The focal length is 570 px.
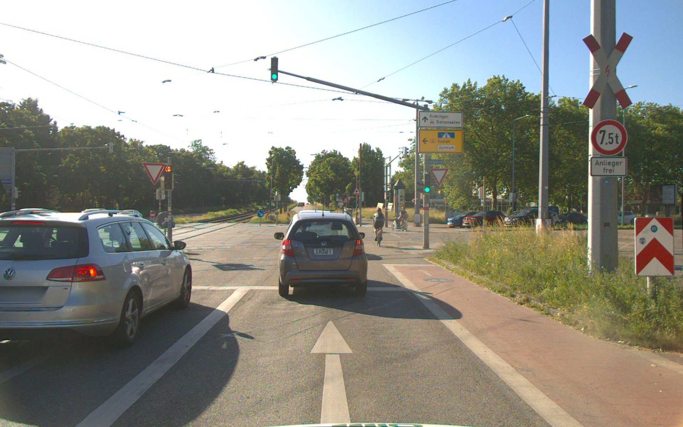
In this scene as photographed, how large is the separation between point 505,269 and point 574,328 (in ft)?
13.7

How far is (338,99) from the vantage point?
2144 centimetres

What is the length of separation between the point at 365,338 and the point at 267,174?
70.4m

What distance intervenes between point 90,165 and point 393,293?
77.9m

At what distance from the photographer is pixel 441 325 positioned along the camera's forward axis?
808 cm

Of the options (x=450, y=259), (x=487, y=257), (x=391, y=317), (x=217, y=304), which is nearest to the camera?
(x=391, y=317)

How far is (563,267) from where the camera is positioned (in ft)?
34.6

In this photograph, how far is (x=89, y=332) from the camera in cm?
579

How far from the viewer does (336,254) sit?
10.2 metres

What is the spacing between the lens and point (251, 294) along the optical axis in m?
10.8

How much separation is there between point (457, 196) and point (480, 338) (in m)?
67.2

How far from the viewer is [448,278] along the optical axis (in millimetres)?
13877

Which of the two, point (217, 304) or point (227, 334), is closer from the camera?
point (227, 334)

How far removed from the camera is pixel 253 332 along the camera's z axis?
7.57 m

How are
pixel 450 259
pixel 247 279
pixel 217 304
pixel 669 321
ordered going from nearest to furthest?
pixel 669 321 → pixel 217 304 → pixel 247 279 → pixel 450 259

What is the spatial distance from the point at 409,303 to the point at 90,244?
18.6 feet

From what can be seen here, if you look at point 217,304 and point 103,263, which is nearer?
point 103,263

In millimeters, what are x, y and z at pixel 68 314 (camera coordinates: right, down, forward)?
(-2736, 981, 5644)

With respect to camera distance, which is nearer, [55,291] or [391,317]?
[55,291]

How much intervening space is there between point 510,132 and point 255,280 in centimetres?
6324

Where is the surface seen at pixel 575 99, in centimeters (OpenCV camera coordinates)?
(3009, -1385, 7580)

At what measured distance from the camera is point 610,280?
9084 millimetres

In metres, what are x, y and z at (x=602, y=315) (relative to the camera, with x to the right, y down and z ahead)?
(3.52, 1.38, 7.93)
